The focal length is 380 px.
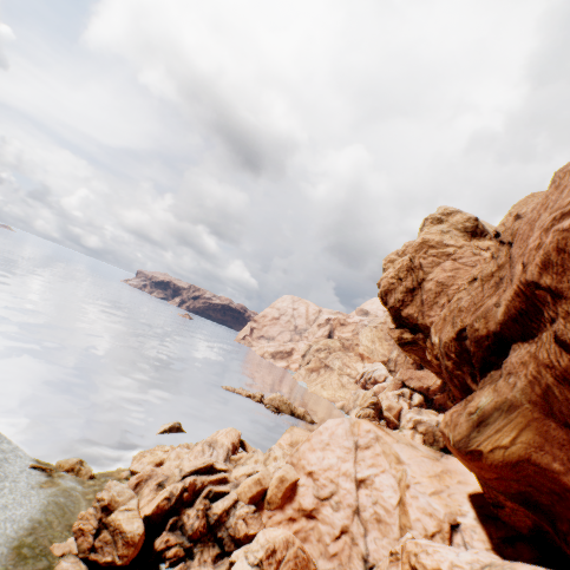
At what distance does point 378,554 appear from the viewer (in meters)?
17.1

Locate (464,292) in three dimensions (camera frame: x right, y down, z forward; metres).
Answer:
(9.11, 0.41, 19.76)

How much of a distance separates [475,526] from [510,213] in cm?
1493

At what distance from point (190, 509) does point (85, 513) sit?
5.18m

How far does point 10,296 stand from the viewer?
6748 centimetres

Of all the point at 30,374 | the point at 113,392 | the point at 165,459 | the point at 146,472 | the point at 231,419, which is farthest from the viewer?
the point at 231,419

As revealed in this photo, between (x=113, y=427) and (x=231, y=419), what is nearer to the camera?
(x=113, y=427)

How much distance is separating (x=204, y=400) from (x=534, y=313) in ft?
157

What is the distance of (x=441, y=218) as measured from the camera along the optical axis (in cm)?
6194

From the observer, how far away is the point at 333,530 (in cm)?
1874

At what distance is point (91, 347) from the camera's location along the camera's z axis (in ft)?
184

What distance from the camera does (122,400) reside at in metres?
40.1

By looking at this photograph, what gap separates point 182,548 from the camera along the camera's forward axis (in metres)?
18.7

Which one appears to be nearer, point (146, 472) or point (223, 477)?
point (223, 477)

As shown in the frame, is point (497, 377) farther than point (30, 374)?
No

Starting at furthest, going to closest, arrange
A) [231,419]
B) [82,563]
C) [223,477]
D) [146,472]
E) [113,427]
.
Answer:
[231,419]
[113,427]
[146,472]
[223,477]
[82,563]

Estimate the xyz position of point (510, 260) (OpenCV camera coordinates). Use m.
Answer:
(8.19, -0.87, 14.21)

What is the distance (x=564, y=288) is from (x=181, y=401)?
149 ft

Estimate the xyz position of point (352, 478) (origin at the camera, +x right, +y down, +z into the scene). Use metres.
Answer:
(3.40, 10.00, 19.39)

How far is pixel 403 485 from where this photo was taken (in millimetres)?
17713

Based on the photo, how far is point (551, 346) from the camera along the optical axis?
35.8 ft

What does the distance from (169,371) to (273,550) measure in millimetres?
50284

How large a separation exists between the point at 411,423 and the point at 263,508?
63244mm
